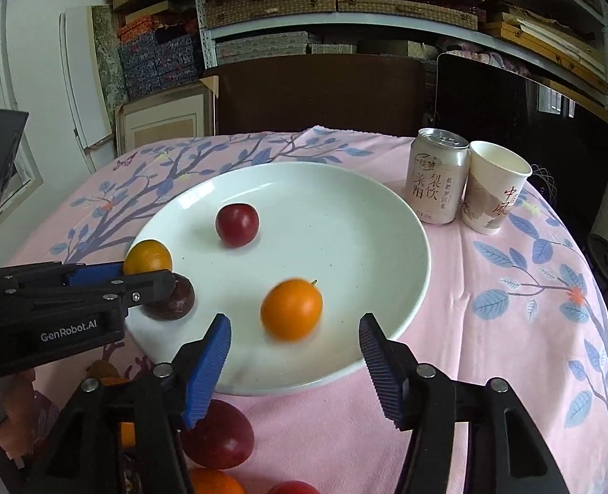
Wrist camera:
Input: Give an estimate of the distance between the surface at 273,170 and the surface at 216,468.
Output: A straight line from the surface at 273,170 to the surface at 216,468 would be 28.6cm long.
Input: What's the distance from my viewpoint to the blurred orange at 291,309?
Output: The depth at the blurred orange at 291,309 is 15.1cm.
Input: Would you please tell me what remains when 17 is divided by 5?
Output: A remainder of 2
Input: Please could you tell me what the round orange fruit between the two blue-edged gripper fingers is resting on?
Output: On a large white plate
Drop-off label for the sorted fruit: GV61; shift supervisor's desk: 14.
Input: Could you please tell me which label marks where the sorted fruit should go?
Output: The sorted fruit should go to the drop-off labelled GV61.
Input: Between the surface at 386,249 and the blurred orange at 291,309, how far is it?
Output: The straight-line distance between the blurred orange at 291,309 and the surface at 386,249 is 10.7cm.
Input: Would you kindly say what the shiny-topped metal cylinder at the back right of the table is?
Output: It is a drink can.
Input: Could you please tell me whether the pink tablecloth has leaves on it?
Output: Yes, the pink tablecloth has a pattern of leaves and branches.
